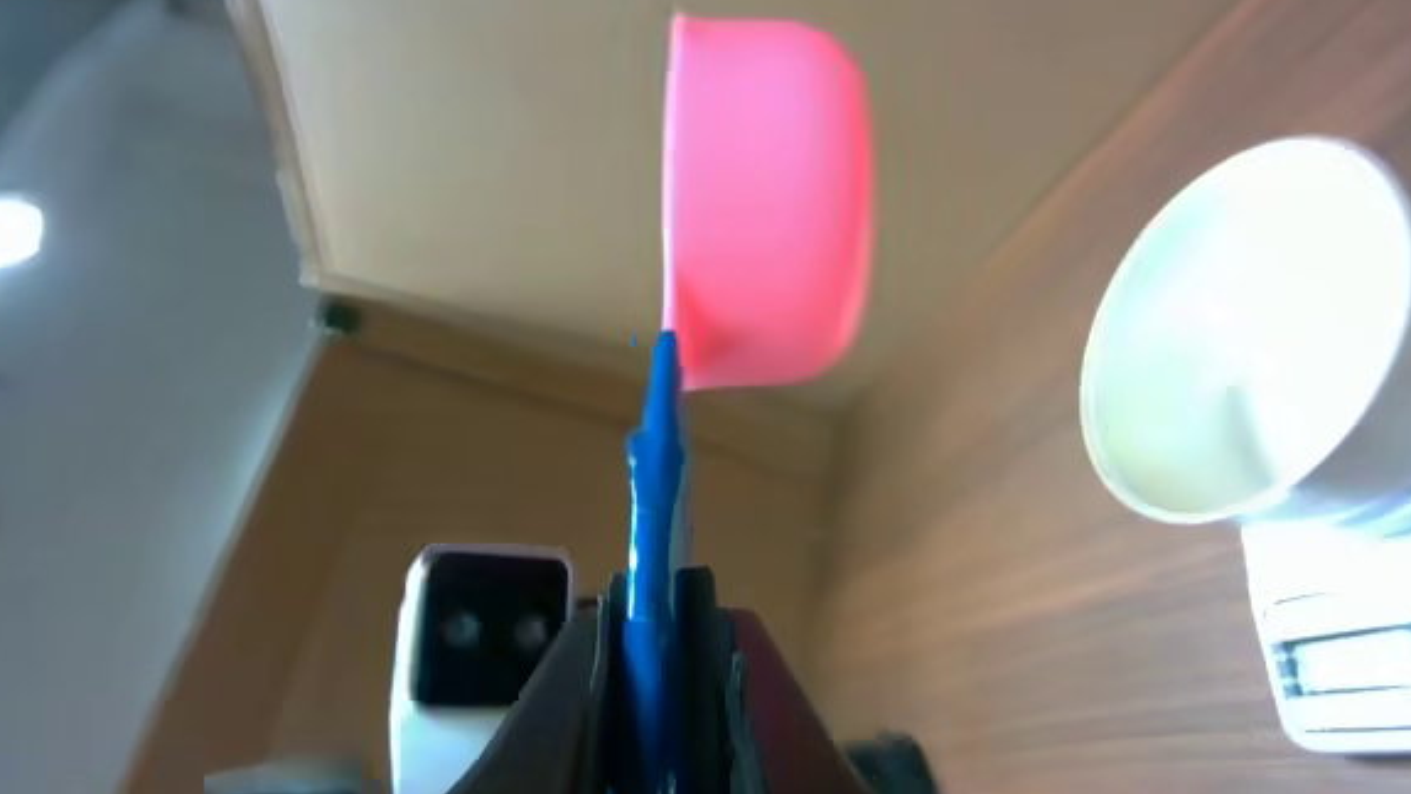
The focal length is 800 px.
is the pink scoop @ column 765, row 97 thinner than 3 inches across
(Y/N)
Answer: Y
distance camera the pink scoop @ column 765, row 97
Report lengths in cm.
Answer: 12.6 centimetres
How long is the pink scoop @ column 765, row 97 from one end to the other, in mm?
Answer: 60 millimetres
